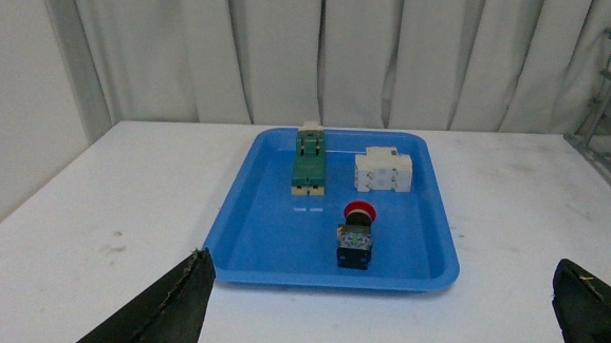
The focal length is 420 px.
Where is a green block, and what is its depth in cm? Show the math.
Location: (308, 170)
Endpoints: (294, 159), (325, 159)
Apparent size = 325 - 294 = 31 px
True size ≈ 4.3 cm
Depth = focal length × true size / apparent size = 420 × 4.3 / 31 = 58.3 cm
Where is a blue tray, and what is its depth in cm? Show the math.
Location: (265, 244)
Endpoints: (224, 204), (445, 213)
Apparent size = √((445 - 224)² + (213 - 204)²) = 221 px
True size ≈ 26.0 cm
Depth = focal length × true size / apparent size = 420 × 26.0 / 221 = 49.4 cm
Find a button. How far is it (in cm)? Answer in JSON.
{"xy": [357, 235], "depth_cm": 45.4}
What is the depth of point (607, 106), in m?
0.62
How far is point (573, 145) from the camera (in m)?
0.70
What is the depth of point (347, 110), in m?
0.71
